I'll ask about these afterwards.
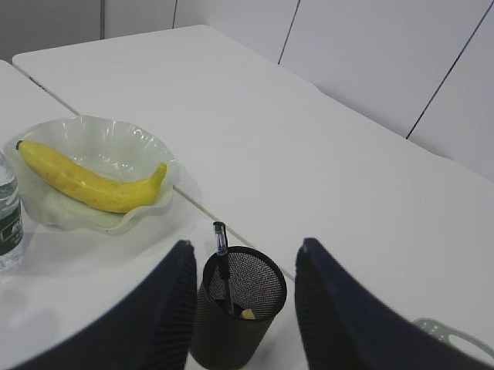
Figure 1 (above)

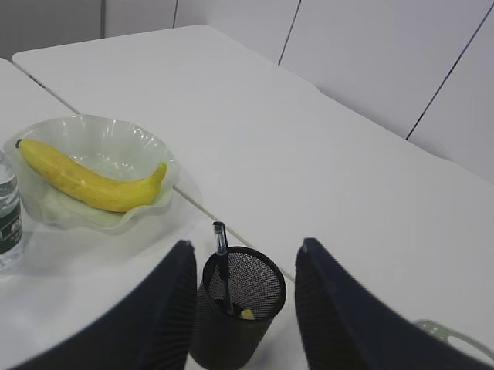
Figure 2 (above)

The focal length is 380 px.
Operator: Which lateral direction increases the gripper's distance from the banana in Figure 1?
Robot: Right.
